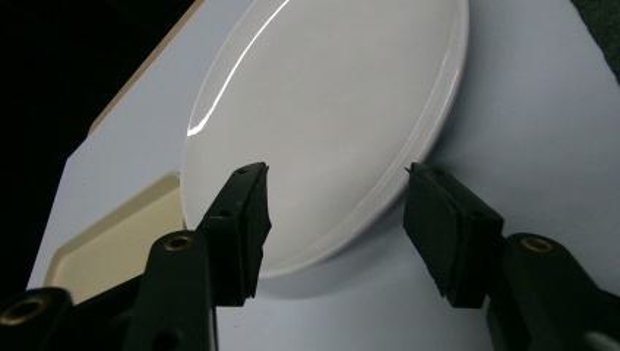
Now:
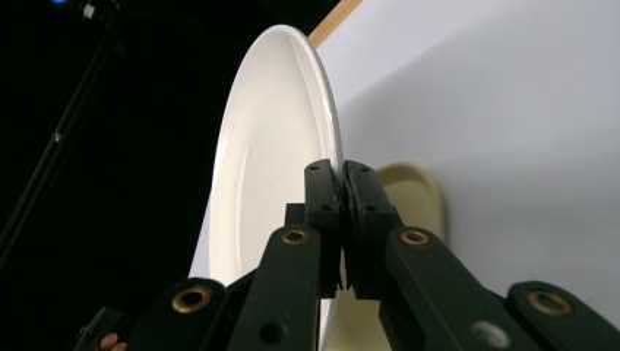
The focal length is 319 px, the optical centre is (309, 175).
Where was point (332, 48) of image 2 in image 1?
[158, 68]
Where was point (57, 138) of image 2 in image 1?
out of view
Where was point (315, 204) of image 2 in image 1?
on the gripper
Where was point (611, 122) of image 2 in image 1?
[274, 136]
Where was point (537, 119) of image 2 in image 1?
[248, 134]
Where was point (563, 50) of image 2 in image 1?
[265, 85]
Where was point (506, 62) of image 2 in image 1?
[242, 91]
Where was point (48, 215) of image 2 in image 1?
out of view
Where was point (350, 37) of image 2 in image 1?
[170, 59]
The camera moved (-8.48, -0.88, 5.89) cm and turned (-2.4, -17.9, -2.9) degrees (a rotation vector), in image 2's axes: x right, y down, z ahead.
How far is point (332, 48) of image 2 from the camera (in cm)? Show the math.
Match in image 1: (158, 68)
Lens distortion: small
Corrected for the turn = (158, 68) rotated by (2.4, 17.9, 2.9) degrees = (271, 58)
Disparity in x = 271 - 332 = -61 px
Pixels from centre = 271 - 309 = -38 px
Depth = (focal length · move right - pixels from centre · move ahead) / disparity = (319 · (-8.48) - (-38) · 5.89) / (-61) = (-2705.12 - (-223.82)) / (-61) = -2481.3 / (-61) = 40.7 cm
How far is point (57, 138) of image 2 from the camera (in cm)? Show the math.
Match in image 1: out of view, so can't triangulate
Depth ≈ 87.1 cm
